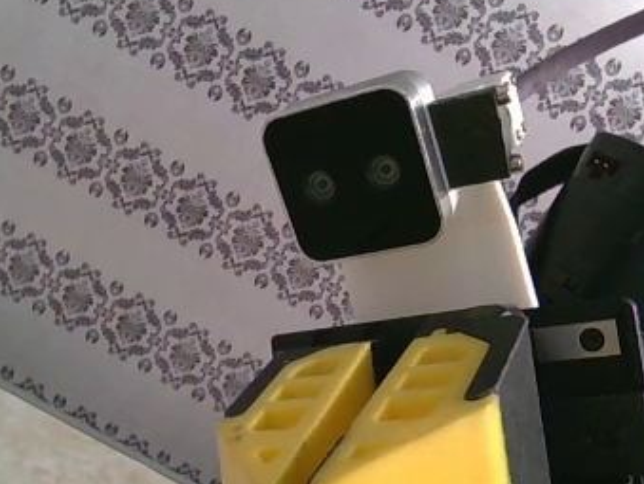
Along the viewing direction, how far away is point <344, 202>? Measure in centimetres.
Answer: 19.8cm
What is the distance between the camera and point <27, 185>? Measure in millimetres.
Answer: 711mm
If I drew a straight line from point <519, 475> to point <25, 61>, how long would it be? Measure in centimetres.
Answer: 67.1cm
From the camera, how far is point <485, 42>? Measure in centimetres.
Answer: 66.8cm
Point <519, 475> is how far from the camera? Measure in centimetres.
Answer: 13.5cm
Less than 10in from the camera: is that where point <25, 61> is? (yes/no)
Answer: no
